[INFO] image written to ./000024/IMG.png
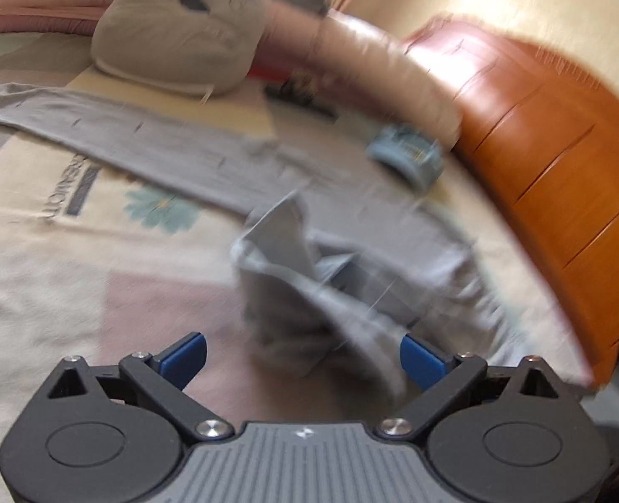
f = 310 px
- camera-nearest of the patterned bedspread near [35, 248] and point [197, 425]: point [197, 425]
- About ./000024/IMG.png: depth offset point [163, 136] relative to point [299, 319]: 135 mm
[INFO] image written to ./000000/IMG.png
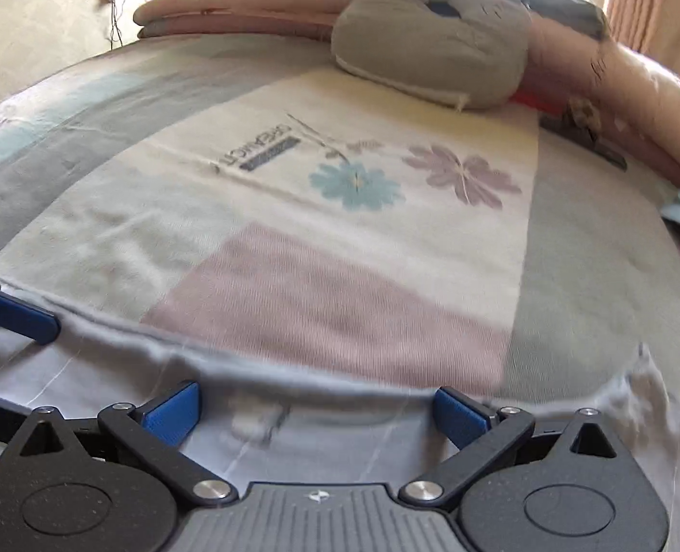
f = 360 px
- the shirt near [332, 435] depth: 129 mm
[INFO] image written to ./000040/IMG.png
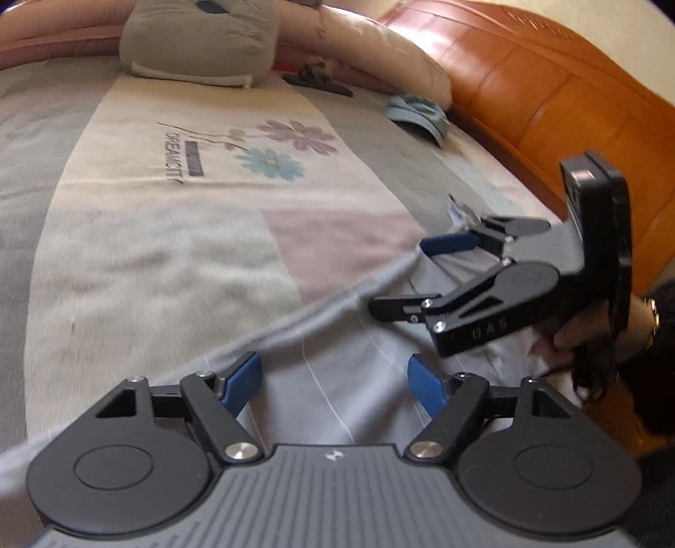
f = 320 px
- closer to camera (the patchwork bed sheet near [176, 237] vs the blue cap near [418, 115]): the patchwork bed sheet
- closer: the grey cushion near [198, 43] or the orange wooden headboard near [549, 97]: the grey cushion
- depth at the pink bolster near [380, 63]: 738 mm
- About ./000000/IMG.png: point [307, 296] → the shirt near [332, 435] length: 79 mm
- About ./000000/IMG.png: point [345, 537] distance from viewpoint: 44 mm
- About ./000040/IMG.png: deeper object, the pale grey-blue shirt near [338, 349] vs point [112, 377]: the pale grey-blue shirt near [338, 349]
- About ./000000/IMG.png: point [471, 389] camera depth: 156 mm
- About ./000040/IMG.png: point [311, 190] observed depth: 297 mm
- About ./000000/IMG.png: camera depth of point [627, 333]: 190 mm
